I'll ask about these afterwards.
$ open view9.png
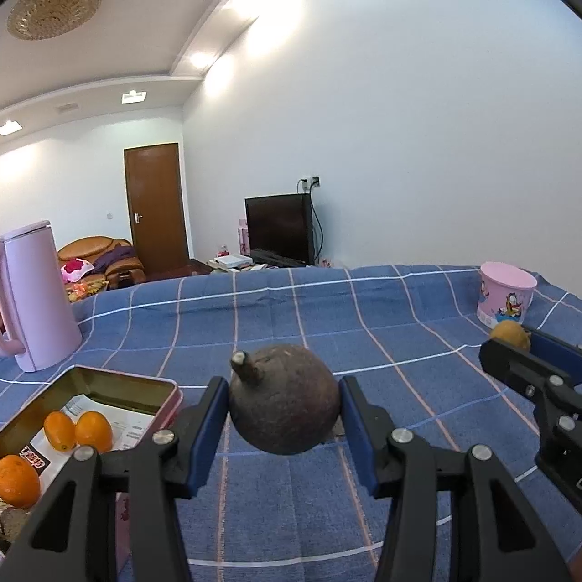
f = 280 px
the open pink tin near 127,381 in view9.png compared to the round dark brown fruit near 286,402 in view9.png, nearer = the round dark brown fruit
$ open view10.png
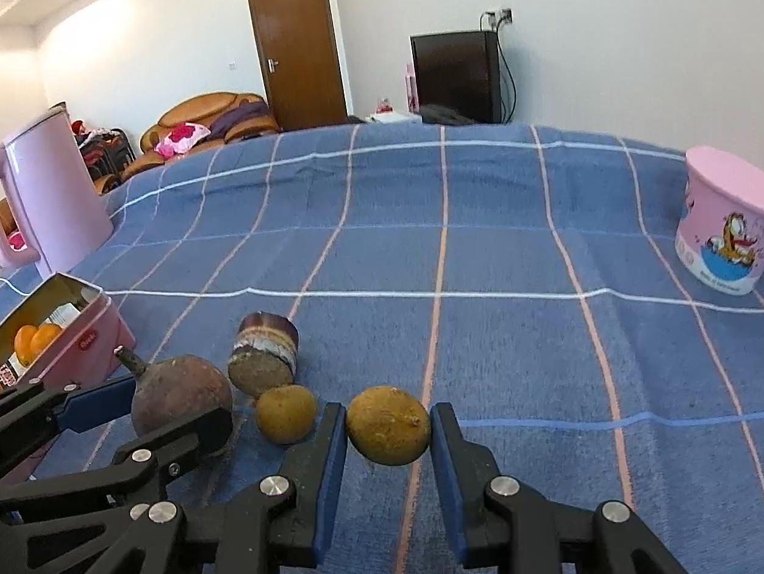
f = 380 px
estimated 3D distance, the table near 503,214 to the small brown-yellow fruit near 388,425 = 24.1 centimetres
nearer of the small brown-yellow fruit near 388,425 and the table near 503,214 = the small brown-yellow fruit
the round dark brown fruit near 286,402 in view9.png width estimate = 4.4 centimetres
